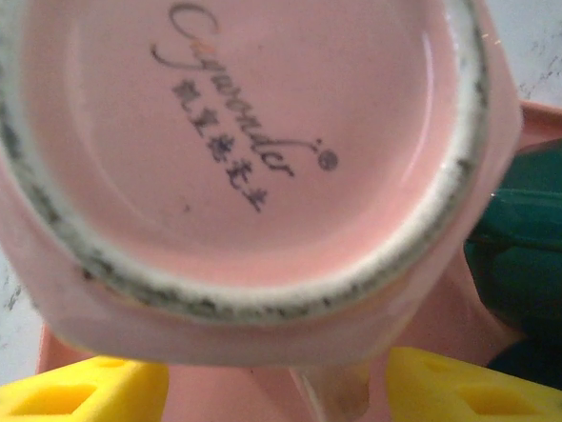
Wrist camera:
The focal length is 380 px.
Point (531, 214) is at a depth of 0.097 metres.
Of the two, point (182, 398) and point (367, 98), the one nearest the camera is point (367, 98).
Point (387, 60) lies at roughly 0.037 metres from the camera.
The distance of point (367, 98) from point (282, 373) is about 0.133 metres.
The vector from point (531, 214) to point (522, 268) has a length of 0.041 metres.
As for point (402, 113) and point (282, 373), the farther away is point (282, 373).
